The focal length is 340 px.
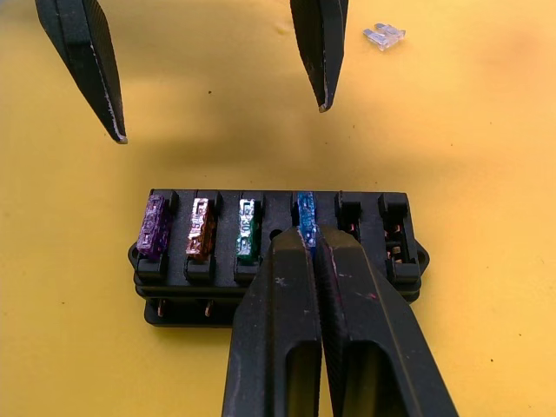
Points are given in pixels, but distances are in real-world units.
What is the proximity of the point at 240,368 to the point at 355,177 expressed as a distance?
117mm

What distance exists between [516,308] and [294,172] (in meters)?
0.10

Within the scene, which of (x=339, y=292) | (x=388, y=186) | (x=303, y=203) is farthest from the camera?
(x=388, y=186)

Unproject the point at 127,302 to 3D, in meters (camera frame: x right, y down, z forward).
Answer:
(-0.057, 0.036, 0.129)

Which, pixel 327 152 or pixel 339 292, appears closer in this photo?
pixel 339 292

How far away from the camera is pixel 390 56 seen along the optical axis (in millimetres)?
199

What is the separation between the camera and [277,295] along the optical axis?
0.213 ft

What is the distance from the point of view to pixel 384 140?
0.17m

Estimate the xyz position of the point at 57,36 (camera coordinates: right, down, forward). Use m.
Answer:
(-0.068, -0.053, 0.104)

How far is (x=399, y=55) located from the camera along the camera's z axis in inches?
7.87

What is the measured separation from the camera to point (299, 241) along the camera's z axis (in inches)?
3.26

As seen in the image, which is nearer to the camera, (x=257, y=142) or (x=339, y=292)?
(x=339, y=292)

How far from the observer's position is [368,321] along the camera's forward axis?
0.199ft

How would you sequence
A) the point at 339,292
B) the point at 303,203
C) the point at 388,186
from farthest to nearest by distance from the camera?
the point at 388,186 > the point at 303,203 > the point at 339,292

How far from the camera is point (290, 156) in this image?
6.44 inches

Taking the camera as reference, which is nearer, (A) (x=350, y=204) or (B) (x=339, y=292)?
(B) (x=339, y=292)

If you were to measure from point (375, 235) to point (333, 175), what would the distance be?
4.7cm

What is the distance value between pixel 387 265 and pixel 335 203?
28mm

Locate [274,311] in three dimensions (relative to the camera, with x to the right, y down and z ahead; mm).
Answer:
(0, 19, 62)

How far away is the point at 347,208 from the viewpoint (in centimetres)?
12.2

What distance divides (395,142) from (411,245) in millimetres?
69

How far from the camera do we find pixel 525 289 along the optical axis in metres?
0.13

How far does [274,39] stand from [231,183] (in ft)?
0.35
